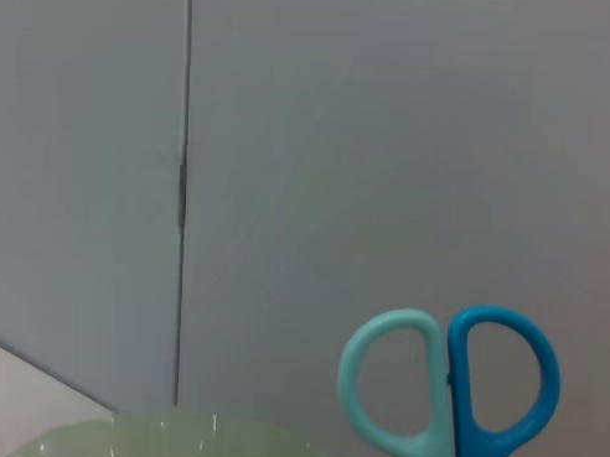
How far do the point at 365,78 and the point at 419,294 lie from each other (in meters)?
0.113

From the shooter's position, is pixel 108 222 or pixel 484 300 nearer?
pixel 484 300

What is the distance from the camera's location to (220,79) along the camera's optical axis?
17.19 inches

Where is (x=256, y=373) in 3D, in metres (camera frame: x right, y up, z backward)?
(-0.030, -0.090, -0.469)

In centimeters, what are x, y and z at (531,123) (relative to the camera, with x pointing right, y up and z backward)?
(9.9, 4.6, -33.3)

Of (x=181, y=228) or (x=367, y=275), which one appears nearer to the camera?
(x=367, y=275)

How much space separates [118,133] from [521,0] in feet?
0.932

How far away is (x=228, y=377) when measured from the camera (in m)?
0.485

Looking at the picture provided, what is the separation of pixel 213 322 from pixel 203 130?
0.124m

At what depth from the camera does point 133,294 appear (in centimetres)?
52.9

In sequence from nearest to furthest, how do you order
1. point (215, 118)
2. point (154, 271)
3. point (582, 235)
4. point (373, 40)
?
point (582, 235)
point (373, 40)
point (215, 118)
point (154, 271)

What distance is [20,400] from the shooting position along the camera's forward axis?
580mm

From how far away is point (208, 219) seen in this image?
0.466 m

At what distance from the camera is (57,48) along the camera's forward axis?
52.5 cm

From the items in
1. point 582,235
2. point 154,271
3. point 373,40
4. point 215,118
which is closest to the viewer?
point 582,235

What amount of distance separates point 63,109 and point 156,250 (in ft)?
0.423

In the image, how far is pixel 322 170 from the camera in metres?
0.405

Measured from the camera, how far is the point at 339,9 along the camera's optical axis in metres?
0.378

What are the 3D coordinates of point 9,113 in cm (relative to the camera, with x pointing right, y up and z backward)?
(-23.0, 9.0, -57.9)

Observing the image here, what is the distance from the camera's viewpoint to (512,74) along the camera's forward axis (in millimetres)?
334

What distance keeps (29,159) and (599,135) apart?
423 mm

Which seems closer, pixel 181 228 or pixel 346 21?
pixel 346 21

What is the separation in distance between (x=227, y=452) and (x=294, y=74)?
23.2 cm
